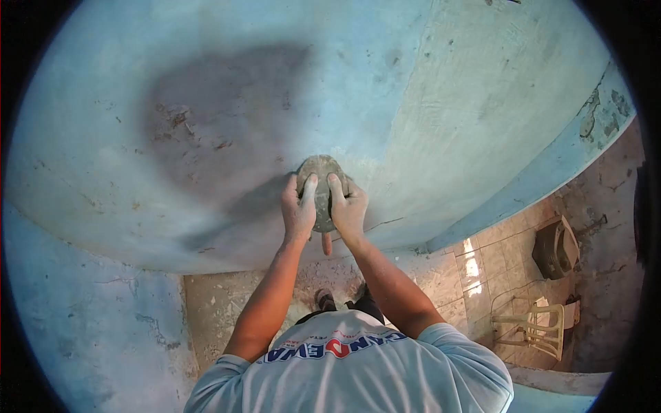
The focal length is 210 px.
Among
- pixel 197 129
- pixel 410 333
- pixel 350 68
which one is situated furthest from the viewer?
pixel 410 333

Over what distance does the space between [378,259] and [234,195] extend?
1.201ft

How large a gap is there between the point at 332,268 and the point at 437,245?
77.7 cm

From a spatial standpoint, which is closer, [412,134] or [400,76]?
[400,76]

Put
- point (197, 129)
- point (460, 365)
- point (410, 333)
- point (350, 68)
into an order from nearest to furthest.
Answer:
point (460, 365)
point (350, 68)
point (197, 129)
point (410, 333)

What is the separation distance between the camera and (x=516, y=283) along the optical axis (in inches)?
51.03

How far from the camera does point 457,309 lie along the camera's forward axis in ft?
4.294

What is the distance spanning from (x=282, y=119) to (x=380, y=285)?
1.159 feet

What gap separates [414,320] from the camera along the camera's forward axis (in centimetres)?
35.5

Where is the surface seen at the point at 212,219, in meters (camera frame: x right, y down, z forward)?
(-0.364, 0.013, 0.591)

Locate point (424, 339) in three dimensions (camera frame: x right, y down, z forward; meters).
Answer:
(0.158, 0.206, 0.277)

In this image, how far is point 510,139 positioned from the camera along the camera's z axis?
39.1 cm

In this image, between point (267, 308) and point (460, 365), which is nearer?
point (460, 365)

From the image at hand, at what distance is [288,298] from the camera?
401mm

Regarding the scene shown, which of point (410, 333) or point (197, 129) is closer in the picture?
point (197, 129)

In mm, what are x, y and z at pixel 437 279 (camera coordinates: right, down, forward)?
(830, 491, 1407)

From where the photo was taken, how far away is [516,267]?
1350 mm

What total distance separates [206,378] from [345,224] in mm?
376

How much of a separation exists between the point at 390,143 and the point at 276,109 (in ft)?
0.767

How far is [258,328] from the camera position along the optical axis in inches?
13.86

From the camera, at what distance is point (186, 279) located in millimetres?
1359

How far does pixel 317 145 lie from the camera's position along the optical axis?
0.379m

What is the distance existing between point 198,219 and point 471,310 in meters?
1.894
